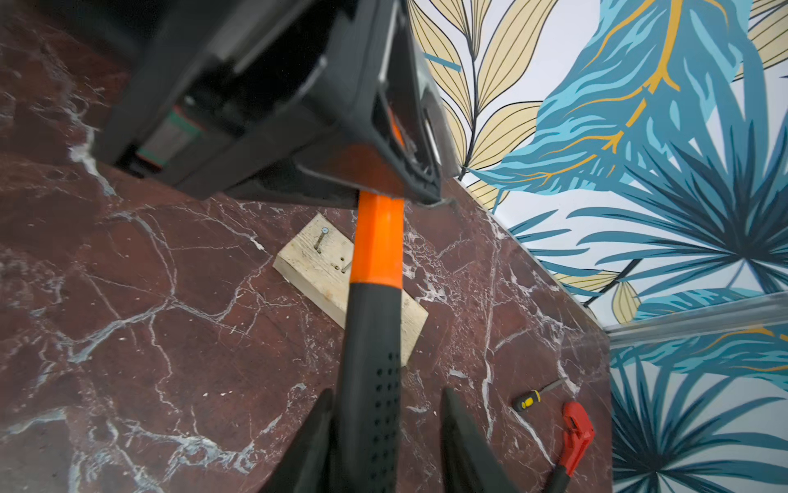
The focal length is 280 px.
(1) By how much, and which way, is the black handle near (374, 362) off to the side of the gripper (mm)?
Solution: 5 mm to the left.
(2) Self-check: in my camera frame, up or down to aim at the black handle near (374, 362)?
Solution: Up.
